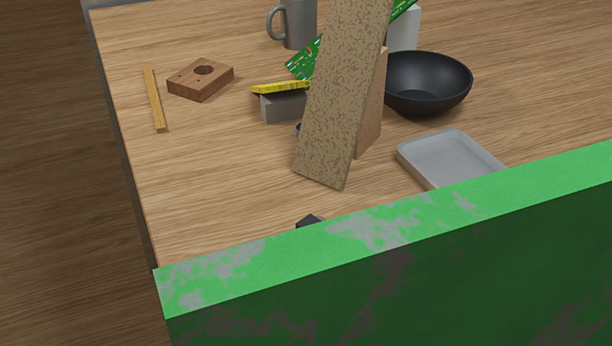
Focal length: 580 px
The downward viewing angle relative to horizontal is 39°.
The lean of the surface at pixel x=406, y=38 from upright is 0°.
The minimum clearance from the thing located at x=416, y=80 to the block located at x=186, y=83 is 22.4 cm.
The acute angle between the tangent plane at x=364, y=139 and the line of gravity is 0°.
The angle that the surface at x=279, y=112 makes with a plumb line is 0°.
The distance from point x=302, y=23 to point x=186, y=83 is 24.3 cm.
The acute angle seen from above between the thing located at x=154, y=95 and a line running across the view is 72°.
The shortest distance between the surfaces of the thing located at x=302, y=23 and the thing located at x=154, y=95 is 20.8 cm.
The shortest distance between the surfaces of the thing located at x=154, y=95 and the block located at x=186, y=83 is 1.7 cm.
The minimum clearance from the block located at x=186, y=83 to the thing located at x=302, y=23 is 10.9 cm.
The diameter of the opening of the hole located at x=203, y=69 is 3.3 cm.
